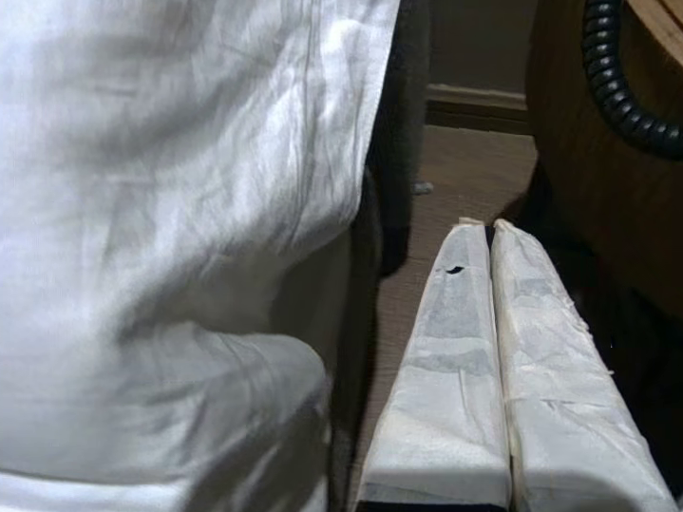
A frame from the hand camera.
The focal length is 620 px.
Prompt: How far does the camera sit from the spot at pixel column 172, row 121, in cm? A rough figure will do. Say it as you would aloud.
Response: Twenty-one centimetres.

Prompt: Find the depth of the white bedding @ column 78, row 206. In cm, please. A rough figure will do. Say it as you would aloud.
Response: Eighteen centimetres.

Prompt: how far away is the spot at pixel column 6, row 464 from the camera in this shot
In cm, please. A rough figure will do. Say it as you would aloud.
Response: Nineteen centimetres.

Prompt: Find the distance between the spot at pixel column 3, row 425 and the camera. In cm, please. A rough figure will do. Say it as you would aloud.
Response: Nineteen centimetres.

